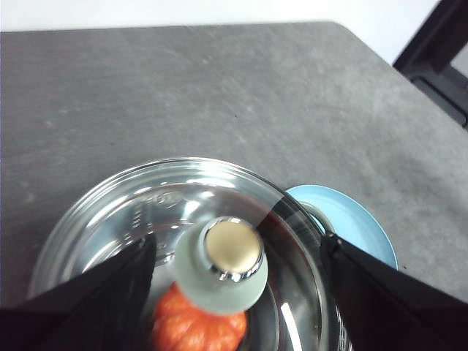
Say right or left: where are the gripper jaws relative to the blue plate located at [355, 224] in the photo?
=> left
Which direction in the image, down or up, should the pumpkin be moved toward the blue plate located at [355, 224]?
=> up
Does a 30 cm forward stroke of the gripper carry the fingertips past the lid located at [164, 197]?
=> Yes.
